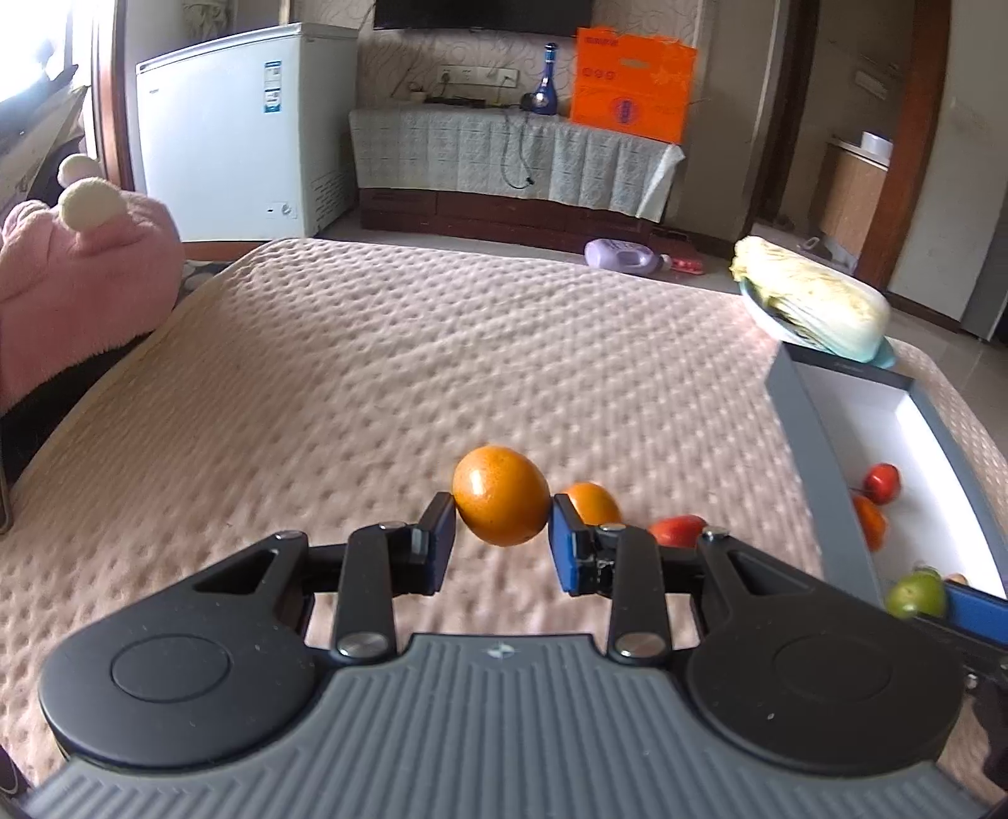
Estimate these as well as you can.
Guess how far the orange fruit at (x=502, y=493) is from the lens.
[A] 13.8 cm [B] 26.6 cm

[A]

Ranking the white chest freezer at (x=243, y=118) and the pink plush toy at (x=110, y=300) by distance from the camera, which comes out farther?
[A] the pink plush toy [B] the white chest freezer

[B]

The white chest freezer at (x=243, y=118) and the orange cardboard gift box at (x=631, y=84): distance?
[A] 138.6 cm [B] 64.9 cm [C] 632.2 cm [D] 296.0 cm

[A]

